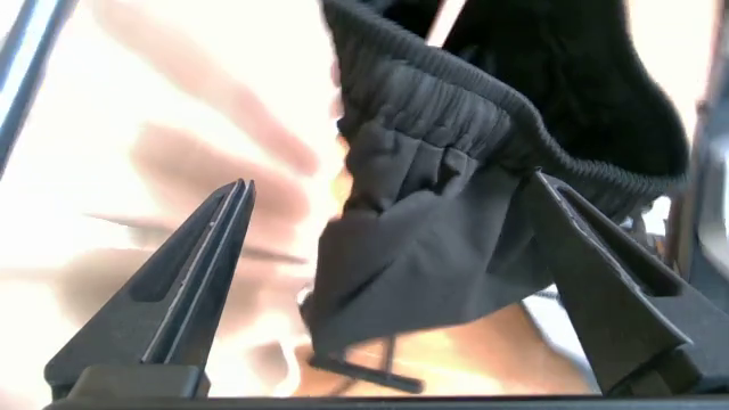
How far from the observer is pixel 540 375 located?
45.06 inches

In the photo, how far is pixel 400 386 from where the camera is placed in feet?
4.123

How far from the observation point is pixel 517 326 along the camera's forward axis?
1199 mm

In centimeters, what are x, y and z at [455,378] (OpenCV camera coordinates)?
(31.5, 56.9, 122.1)

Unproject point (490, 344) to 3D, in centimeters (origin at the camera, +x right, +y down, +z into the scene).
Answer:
(42.8, 45.1, 121.0)

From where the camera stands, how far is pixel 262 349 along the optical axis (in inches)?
40.80

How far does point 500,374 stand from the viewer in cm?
118.2

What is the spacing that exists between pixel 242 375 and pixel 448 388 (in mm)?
677

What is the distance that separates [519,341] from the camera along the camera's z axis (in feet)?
3.889

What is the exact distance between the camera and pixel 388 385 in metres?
1.262

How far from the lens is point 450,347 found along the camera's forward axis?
49.08 inches

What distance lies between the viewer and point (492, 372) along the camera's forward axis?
118.9 cm

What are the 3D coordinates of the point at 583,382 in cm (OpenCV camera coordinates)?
(67.9, 53.0, 110.8)
